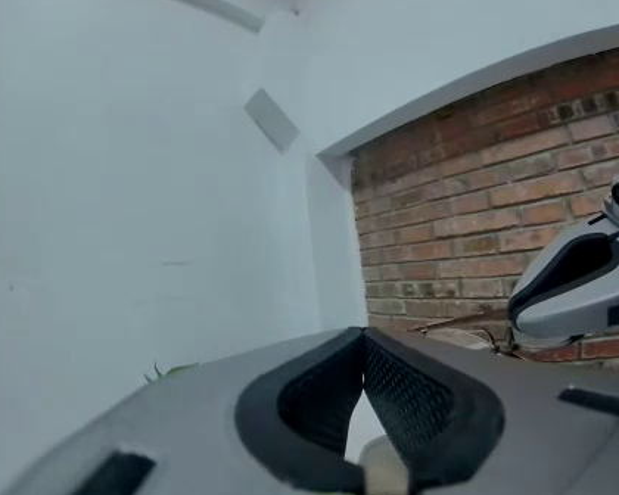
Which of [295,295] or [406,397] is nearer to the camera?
[406,397]

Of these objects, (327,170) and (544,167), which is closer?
(544,167)

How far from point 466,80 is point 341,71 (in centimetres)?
45.9

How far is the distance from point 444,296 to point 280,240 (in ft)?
1.89

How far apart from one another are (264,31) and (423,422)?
125.0 centimetres

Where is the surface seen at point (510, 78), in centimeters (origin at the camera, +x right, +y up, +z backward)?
(47.5, 41.1, -30.4)

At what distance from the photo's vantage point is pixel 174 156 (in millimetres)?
630

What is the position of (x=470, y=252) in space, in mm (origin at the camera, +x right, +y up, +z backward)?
(426, -25, -496)

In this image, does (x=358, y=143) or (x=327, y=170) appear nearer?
(x=358, y=143)

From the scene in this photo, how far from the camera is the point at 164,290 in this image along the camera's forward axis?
59.1 centimetres

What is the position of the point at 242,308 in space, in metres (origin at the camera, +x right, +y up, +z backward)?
(-0.214, -0.194, -0.713)

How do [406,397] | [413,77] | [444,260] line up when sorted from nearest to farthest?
[406,397], [413,77], [444,260]

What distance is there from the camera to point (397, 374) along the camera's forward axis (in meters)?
0.07

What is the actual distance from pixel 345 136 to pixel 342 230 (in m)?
0.33

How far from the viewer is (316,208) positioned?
74.8 cm

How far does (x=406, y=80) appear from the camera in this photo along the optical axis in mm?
456

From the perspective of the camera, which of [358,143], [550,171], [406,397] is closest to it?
[406,397]

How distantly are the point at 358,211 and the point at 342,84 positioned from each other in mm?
467

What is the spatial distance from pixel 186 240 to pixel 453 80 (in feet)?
2.73

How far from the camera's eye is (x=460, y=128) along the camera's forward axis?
18.83 inches

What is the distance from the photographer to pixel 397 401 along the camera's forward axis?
0.241 feet

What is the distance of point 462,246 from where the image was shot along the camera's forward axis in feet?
1.69

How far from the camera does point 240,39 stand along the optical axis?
2.495 feet
